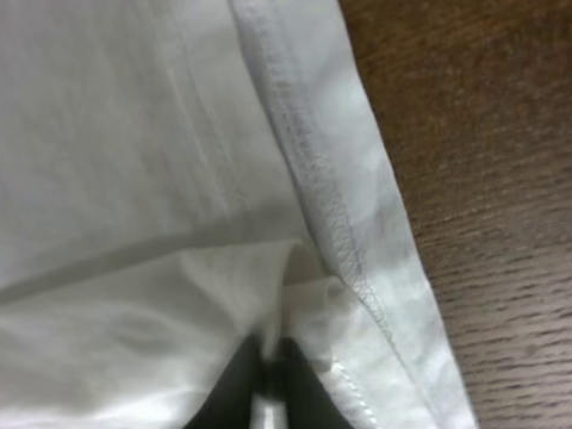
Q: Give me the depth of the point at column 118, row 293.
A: approx. 11.6 centimeters
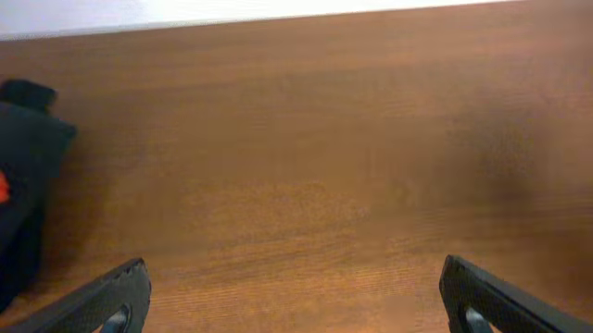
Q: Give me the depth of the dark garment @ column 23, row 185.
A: approx. 25.7 centimeters
